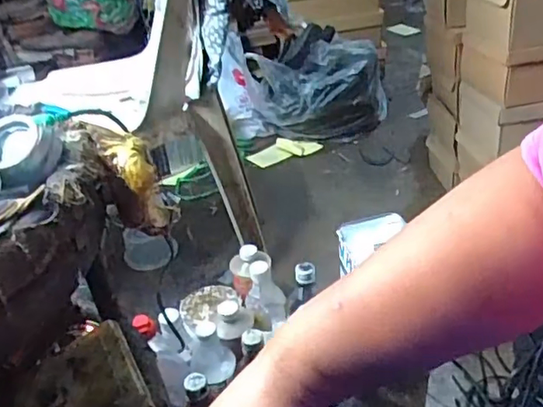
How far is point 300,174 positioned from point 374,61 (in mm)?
507

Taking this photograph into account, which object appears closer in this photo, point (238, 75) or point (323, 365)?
point (323, 365)

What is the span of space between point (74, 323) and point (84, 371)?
0.418ft

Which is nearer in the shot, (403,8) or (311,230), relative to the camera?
(311,230)

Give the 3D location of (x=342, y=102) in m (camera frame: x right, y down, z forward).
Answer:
(0.198, -0.284, 1.579)

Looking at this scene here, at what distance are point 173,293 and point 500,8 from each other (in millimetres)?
827

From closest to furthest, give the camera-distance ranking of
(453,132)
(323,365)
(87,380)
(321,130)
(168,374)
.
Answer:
(323,365) < (87,380) < (168,374) < (453,132) < (321,130)

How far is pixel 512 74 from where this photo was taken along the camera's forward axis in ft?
3.215

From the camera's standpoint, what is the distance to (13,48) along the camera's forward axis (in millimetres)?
1600

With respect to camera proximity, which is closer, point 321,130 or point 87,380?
point 87,380

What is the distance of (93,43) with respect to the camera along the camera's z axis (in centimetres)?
169.8

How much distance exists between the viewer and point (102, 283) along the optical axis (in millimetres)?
663

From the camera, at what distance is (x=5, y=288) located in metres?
0.360

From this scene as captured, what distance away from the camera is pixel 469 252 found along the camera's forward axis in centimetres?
29.3

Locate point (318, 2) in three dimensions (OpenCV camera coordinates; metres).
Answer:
(0.147, -0.624, 1.756)

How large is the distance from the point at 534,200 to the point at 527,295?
0.053 m

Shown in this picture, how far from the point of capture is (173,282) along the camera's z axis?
3.932ft

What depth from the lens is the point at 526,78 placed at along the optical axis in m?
0.990

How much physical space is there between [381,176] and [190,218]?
49.6cm

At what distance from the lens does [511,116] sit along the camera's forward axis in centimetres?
101.8

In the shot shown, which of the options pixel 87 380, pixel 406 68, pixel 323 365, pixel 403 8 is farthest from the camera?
pixel 403 8

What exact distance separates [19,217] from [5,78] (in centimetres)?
138.1

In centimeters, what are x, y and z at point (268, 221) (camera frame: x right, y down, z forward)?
(-0.7, 4.1, 126.9)
